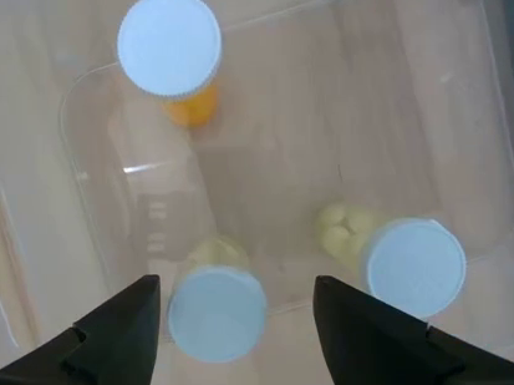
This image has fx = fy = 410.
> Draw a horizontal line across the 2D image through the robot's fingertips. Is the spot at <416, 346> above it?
no
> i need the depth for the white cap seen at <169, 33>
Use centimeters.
about 9.8 cm
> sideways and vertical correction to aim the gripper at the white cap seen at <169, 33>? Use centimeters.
1.9 cm to the left and 6.4 cm up
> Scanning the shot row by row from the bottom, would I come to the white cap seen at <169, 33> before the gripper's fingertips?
no
